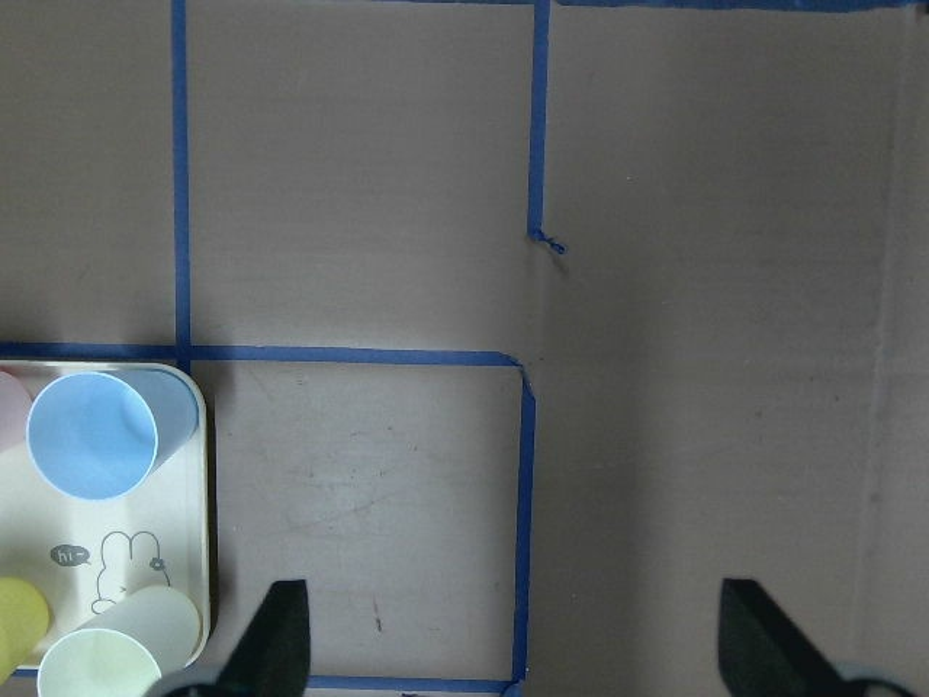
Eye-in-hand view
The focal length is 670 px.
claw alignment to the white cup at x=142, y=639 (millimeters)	left: 212, down: 145
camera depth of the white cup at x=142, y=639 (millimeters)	408
